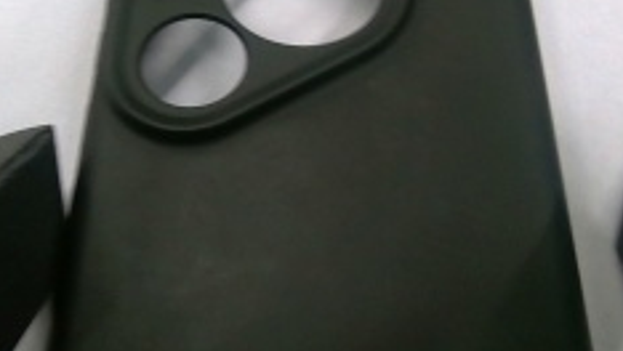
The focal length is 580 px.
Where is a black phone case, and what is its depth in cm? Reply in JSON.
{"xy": [320, 293], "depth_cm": 8.2}
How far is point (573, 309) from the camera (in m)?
0.082
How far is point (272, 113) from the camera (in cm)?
9.3
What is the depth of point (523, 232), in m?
0.086
